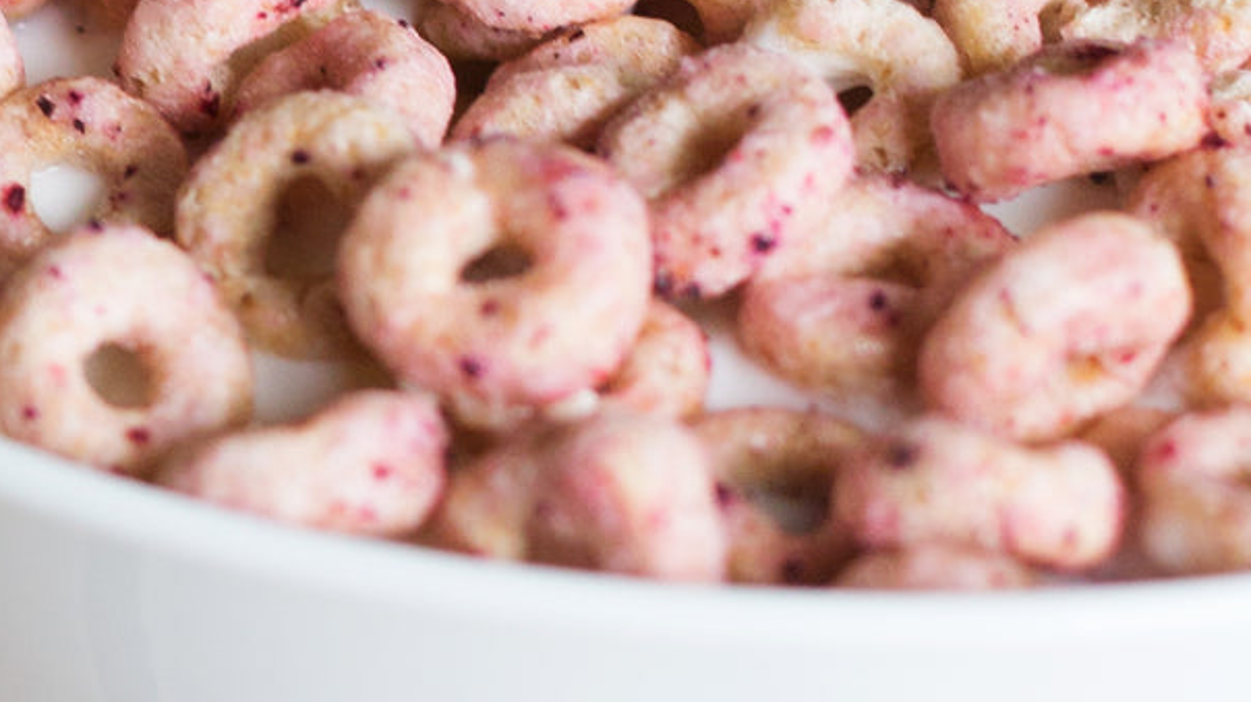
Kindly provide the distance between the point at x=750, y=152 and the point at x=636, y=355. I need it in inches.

0.4

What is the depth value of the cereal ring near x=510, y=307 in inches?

7.6

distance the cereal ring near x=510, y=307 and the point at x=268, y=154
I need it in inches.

0.5

